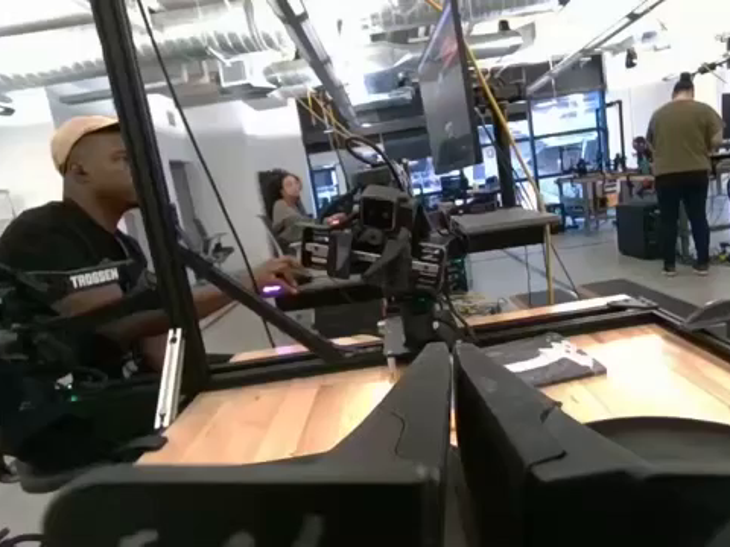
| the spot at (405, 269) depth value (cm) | 64.3 |
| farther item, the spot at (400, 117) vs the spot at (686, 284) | spot at (400, 117) |
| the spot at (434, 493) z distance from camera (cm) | 3.5 |
